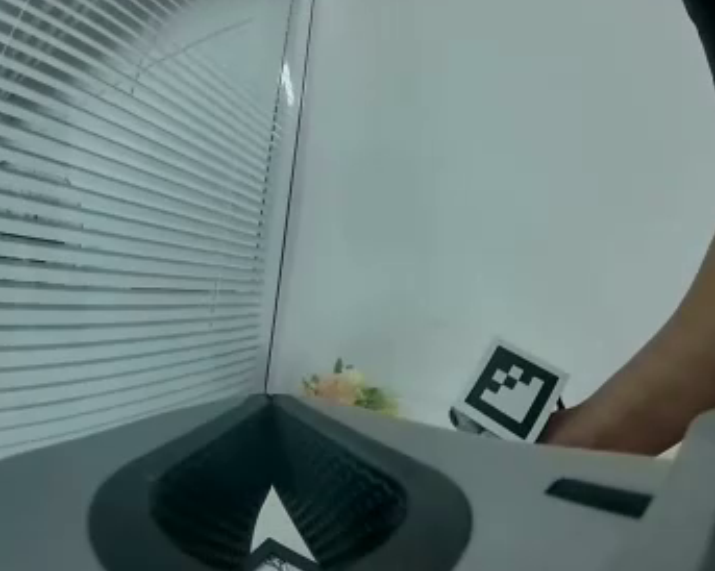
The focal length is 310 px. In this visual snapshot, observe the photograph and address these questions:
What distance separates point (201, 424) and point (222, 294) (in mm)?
511

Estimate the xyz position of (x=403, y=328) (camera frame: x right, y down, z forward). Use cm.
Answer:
(9.7, 9.0, 68.2)

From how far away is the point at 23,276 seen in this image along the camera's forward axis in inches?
8.30

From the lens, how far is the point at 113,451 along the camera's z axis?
0.06m

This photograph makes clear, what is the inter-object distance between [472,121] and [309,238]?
45.9 cm

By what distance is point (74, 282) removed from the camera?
0.27m

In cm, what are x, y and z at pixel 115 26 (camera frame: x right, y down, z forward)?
(-28.6, -32.3, 23.3)

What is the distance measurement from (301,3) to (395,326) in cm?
86.4

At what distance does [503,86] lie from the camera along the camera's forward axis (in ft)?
2.11

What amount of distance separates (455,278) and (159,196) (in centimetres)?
57.4

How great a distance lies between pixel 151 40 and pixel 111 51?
0.07m

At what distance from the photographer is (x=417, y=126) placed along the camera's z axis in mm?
675

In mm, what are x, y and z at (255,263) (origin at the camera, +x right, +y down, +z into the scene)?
(-217, -44, 646)

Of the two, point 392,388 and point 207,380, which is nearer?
point 207,380

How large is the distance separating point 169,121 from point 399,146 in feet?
1.62

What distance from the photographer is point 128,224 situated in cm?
33.2

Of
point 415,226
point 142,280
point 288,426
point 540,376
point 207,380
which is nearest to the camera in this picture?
point 288,426

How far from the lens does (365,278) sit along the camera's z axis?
698 millimetres

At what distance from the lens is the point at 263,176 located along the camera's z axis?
0.62 metres

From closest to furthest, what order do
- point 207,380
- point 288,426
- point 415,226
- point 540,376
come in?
point 288,426 < point 540,376 < point 207,380 < point 415,226

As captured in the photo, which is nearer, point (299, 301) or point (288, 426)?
point (288, 426)

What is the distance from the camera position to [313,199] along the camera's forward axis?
71.5cm

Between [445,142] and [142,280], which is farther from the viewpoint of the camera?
[445,142]
